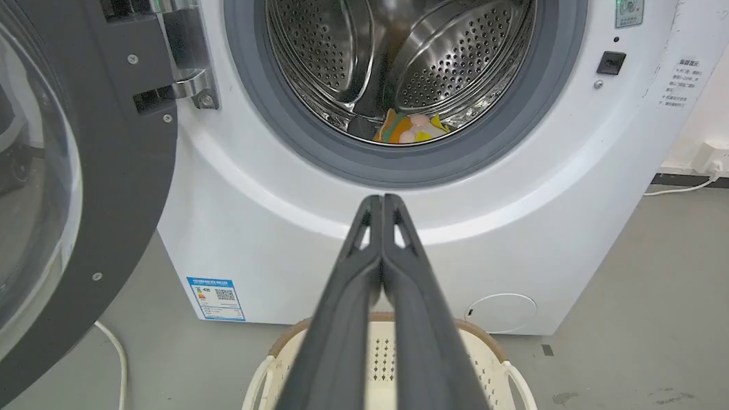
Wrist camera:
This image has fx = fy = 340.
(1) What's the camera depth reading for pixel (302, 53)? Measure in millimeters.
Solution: 404 millimeters.
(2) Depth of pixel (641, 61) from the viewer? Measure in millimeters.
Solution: 297 millimeters.
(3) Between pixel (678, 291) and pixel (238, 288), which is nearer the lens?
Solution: Pixel (238, 288).
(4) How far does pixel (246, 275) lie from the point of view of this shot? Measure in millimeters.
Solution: 514 millimeters.
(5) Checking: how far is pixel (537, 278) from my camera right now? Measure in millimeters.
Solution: 477 millimeters.
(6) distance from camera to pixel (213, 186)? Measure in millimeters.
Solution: 413 millimeters.
